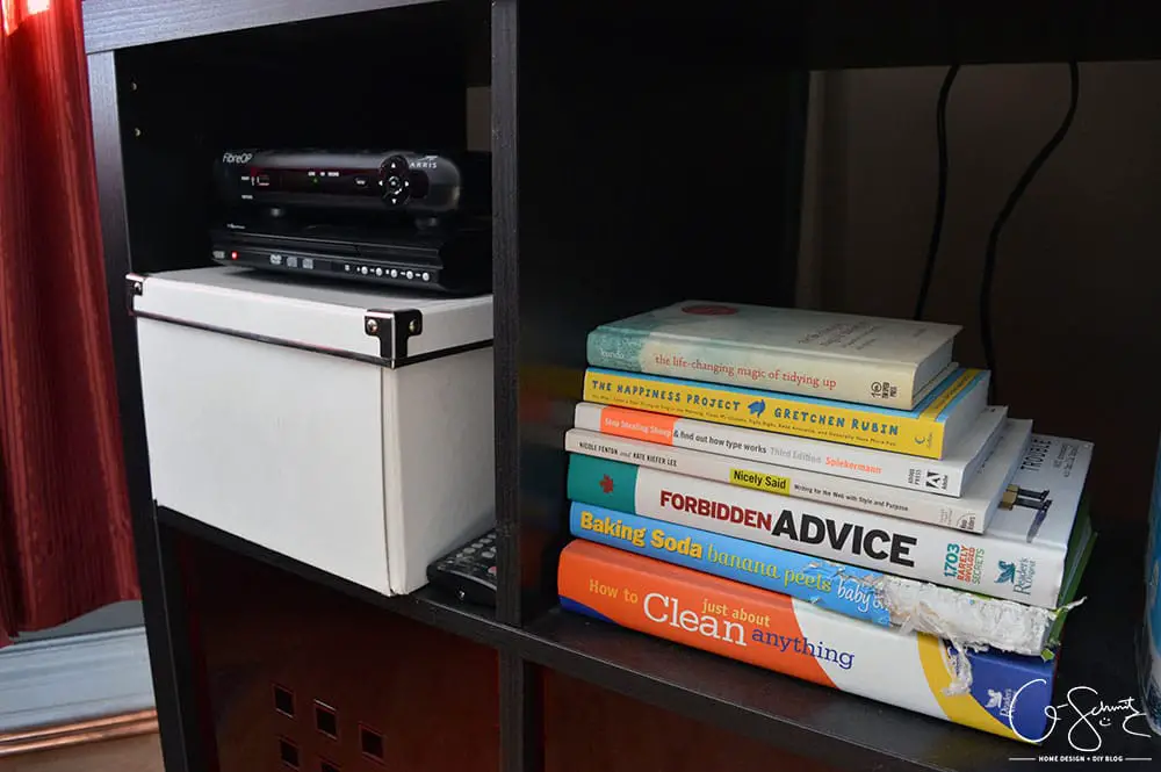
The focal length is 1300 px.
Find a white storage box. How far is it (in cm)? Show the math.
Pixel: (318, 417)
Edge pixels: (137, 337), (492, 490)
Size in the image = √((492 − 137)² + (490 − 337)²) = 387 px
Physical size ≈ 25.5 cm
Distance = focal length × physical size ÷ size in the image = 1300 × 25.5 ÷ 387 = 85.7 cm
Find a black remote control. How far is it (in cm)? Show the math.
Pixel: (469, 570)
Edge pixels: (444, 587), (495, 550)
Size in the image = √((495 − 444)² + (587 − 550)²) = 63 px
Physical size ≈ 4.1 cm
Distance = focal length × physical size ÷ size in the image = 1300 × 4.1 ÷ 63 = 84.6 cm
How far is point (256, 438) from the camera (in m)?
0.892
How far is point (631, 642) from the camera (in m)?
0.799
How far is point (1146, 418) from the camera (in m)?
1.118
